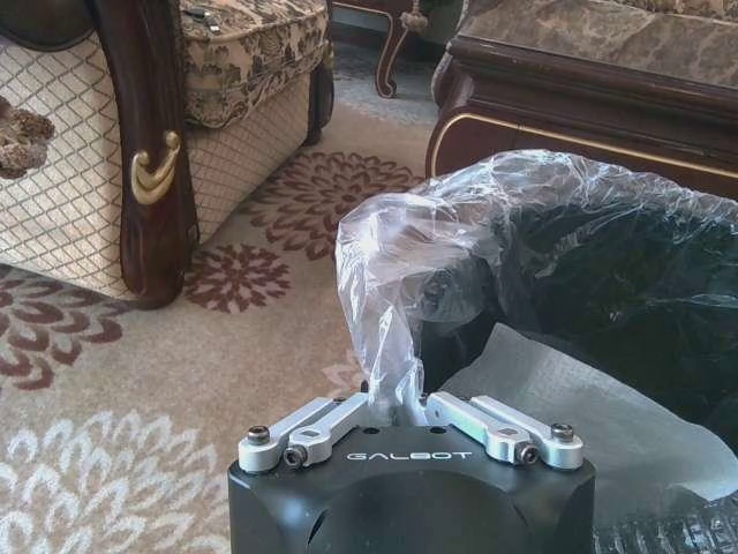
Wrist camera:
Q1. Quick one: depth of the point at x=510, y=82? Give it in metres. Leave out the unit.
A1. 0.609

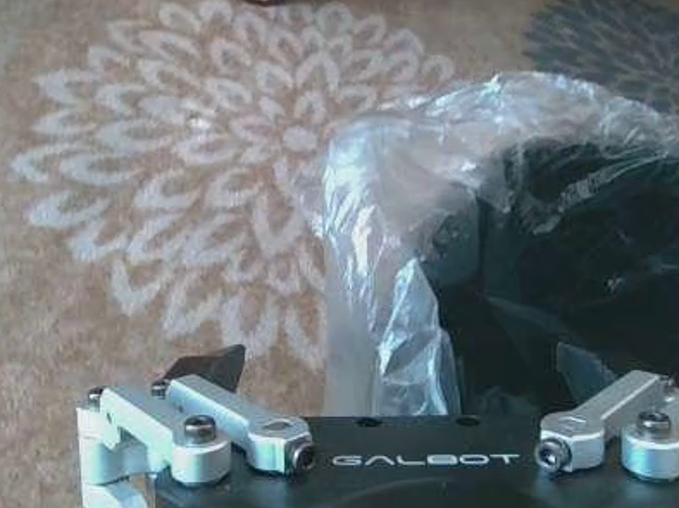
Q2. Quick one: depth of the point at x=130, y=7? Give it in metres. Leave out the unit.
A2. 0.669

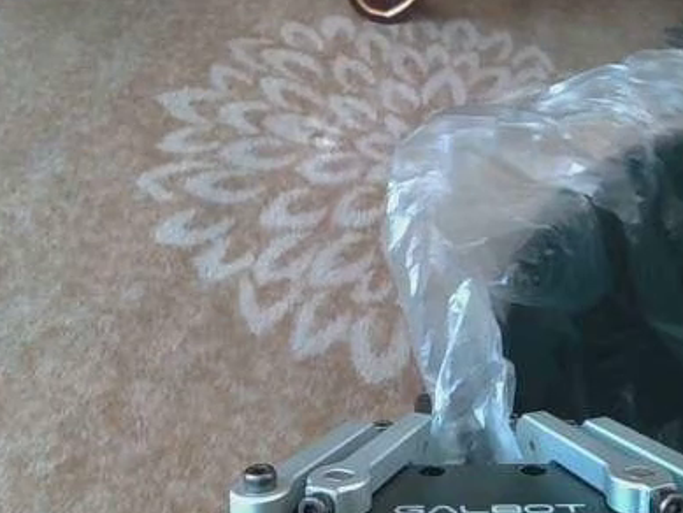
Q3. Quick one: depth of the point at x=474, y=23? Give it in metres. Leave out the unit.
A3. 0.731

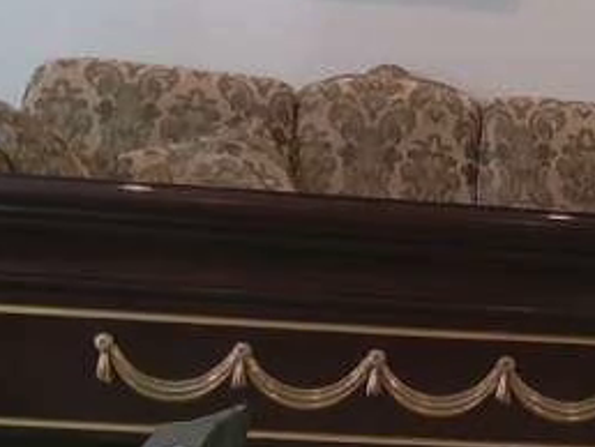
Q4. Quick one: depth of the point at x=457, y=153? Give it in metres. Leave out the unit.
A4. 2.534

